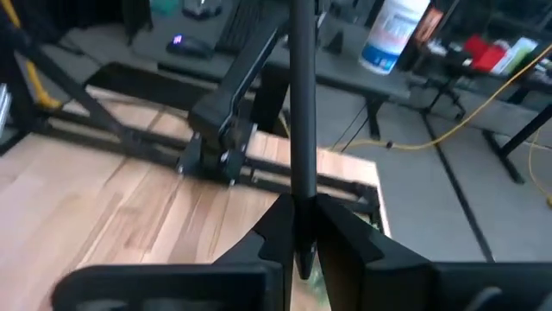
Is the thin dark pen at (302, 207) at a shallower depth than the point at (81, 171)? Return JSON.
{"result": true}
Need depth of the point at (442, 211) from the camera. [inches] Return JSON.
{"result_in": 76.7}
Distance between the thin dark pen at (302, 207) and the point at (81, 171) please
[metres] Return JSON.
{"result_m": 0.566}
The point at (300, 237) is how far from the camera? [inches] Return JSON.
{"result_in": 4.0}
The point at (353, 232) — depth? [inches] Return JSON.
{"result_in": 2.8}
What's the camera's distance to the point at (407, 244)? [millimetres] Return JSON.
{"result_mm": 1661}
